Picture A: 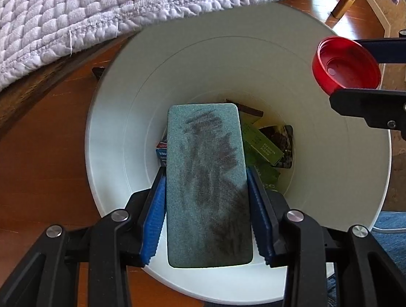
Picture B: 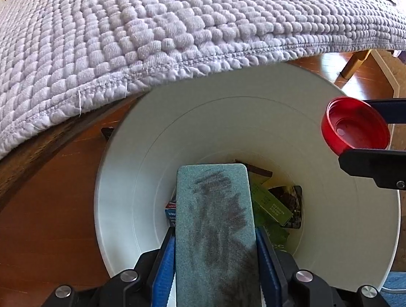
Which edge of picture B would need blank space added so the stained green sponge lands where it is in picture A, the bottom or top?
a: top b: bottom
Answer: b
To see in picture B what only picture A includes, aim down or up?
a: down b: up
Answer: a
